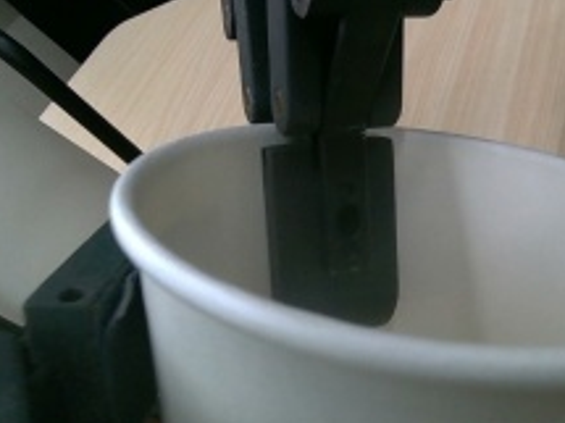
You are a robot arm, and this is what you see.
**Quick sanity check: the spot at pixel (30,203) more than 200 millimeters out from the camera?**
No

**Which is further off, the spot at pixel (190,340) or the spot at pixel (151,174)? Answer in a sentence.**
The spot at pixel (151,174) is the farther one.

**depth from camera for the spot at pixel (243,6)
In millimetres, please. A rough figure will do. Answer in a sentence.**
It's roughly 120 millimeters from the lens.

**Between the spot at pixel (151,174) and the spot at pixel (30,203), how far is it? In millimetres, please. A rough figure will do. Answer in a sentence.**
It's about 104 millimeters.

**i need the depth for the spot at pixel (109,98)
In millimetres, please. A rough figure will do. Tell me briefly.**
About 496 millimeters.

